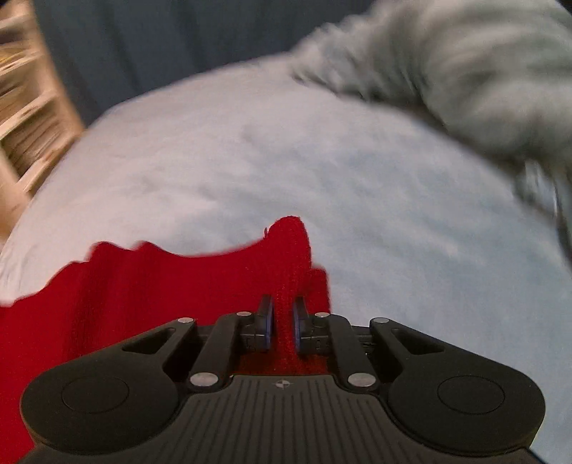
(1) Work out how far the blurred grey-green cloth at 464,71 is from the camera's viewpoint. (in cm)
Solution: 22.5
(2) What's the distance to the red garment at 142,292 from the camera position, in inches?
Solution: 7.9
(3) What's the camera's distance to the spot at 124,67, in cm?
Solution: 76.5
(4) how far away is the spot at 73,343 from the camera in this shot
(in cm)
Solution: 16.2
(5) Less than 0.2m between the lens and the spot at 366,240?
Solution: no
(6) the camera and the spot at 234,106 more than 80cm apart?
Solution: no
